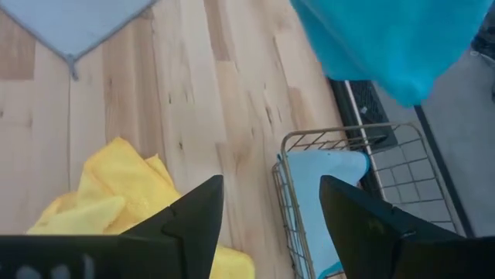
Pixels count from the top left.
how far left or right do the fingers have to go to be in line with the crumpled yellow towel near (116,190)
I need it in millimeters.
Left by 185 millimeters

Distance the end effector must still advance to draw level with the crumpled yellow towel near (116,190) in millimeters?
About 188 millimeters

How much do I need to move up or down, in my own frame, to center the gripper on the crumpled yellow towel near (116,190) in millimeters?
Down by 120 millimeters

